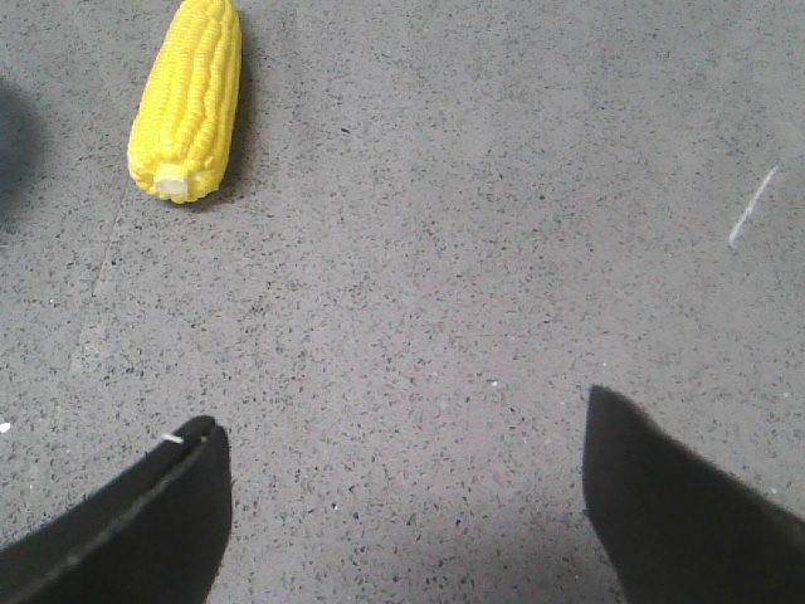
<question>Would you say the corn is less than 100 millimetres from the gripper's fingertips?</question>
<answer>no</answer>
